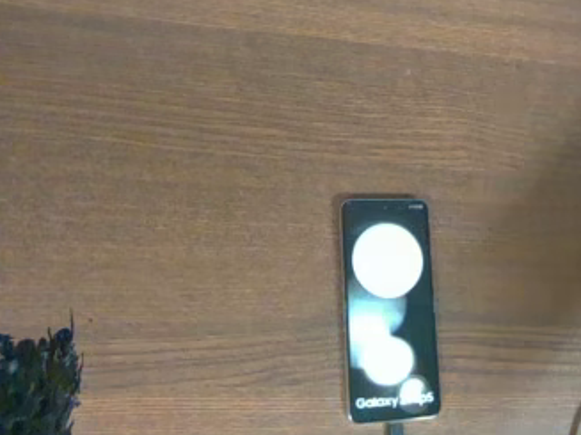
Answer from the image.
If this photo were placed immediately to the left of another photo, would the phone be closer to the join than to this photo's outer edge?
[A] no
[B] yes
B
In the picture, is moving to the phone from the centre a move towards or away from the left edge?
[A] away from
[B] towards
A
